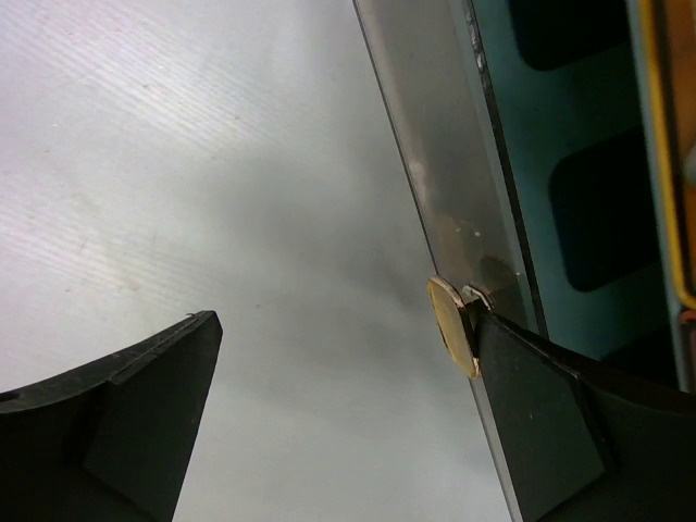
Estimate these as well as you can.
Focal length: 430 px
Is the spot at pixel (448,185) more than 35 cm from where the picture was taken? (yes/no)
No.
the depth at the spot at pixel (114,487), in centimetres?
8.4 cm.
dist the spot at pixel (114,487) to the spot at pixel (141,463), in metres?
0.011 m.
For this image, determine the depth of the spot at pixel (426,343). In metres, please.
0.297 m.
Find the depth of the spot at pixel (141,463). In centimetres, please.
9.5 cm.
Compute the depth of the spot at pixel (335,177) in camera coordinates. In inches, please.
10.1 in.
